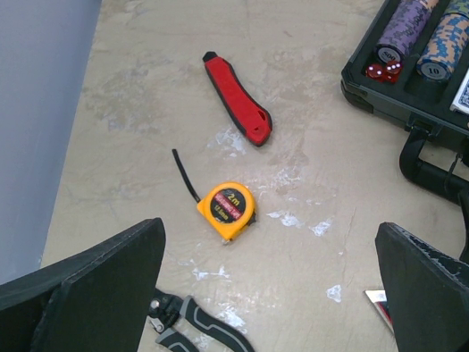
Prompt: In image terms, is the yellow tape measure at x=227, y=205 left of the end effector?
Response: Yes

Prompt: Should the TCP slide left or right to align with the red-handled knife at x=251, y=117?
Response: Compared with the jaws, the red-handled knife at x=251, y=117 is off to the left.

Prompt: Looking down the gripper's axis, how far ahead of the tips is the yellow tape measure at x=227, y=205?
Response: Looking down the gripper's axis, the fingertips are behind the yellow tape measure at x=227, y=205 by 171 millimetres.

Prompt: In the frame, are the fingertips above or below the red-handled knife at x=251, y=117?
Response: In the frame, the fingertips are below the red-handled knife at x=251, y=117.

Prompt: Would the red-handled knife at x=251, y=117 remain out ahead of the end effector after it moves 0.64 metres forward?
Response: No

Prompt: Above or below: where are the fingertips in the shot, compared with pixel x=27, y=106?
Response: The fingertips appear below pixel x=27, y=106 in the shot.

